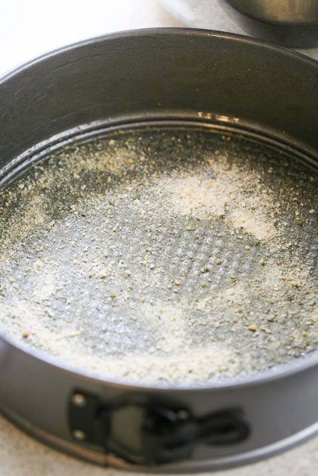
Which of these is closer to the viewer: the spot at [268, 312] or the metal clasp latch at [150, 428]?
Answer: The metal clasp latch at [150, 428], by the look of it.
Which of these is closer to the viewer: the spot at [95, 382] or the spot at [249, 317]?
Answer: The spot at [95, 382], by the look of it.
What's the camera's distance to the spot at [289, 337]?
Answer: Maybe 0.473 meters.
